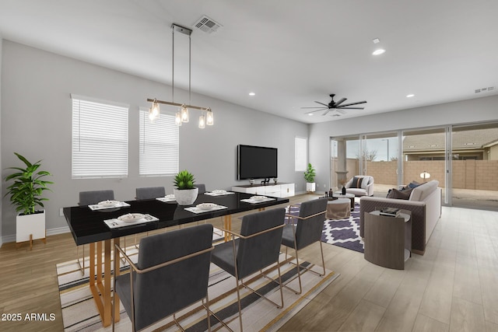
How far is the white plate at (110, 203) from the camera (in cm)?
236.3
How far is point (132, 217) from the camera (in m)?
1.723
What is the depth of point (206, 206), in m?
2.189
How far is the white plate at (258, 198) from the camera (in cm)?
275.6
